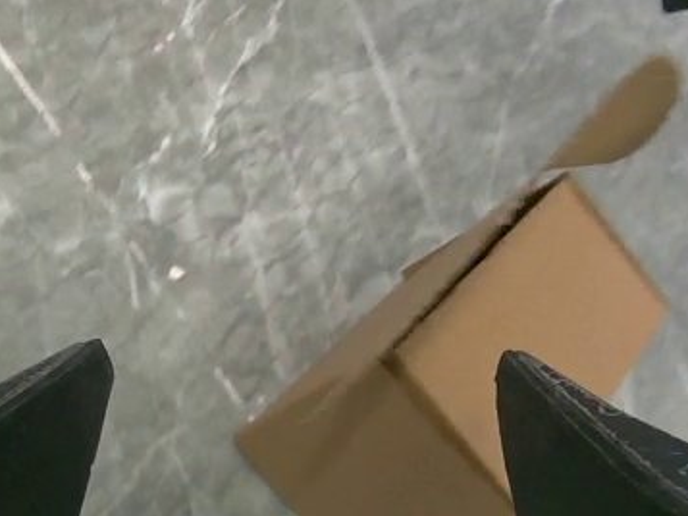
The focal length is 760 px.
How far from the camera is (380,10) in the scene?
44.9 centimetres

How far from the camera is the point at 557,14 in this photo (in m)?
0.536

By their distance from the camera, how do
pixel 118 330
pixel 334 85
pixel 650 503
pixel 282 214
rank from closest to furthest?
pixel 650 503
pixel 118 330
pixel 282 214
pixel 334 85

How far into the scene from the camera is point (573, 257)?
24.7 centimetres

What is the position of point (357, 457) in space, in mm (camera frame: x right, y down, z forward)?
(4, 61, 230)

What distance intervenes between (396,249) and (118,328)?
0.456ft

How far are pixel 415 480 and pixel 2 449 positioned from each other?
0.458 ft

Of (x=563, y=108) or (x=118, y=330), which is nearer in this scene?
(x=118, y=330)

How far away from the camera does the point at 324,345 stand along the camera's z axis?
31.7 cm

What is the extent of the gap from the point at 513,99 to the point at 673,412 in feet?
0.666

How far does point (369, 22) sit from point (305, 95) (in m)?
0.082

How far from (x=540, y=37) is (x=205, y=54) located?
0.250 metres

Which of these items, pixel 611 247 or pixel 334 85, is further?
pixel 334 85

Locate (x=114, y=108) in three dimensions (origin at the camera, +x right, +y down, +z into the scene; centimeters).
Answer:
(-10.1, -6.6, 33.0)

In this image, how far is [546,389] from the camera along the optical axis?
0.119 metres

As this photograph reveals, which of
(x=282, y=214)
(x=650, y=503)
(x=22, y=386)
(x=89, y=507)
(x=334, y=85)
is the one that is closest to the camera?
(x=650, y=503)

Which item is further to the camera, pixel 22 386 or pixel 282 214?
pixel 282 214

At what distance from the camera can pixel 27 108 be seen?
31.1 centimetres

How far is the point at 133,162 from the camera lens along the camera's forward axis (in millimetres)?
320

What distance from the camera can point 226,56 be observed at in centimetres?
37.6

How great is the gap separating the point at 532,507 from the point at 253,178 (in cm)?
24.6

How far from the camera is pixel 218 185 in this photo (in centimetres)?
33.4

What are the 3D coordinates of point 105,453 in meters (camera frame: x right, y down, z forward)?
(-0.083, 0.067, 0.257)
